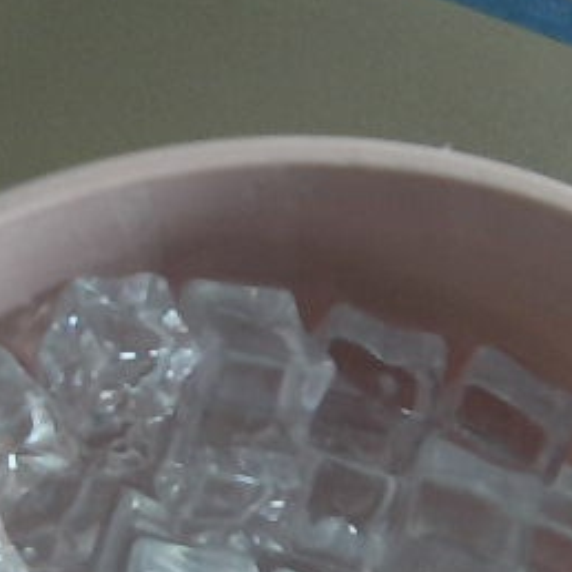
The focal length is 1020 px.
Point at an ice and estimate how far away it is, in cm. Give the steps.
Position in the image: (497, 406)
Endpoints: (452, 381), (567, 449)
Span in pixels = √((567 − 452)² + (449 − 381)²) = 134 px
Physical span ≈ 2.5 cm
Depth = focal length × physical span / span in pixels = 1020 × 2.5 / 134 = 19.0 cm
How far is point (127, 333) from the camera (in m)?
0.17
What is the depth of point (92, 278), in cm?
16.3
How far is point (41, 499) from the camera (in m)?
0.17
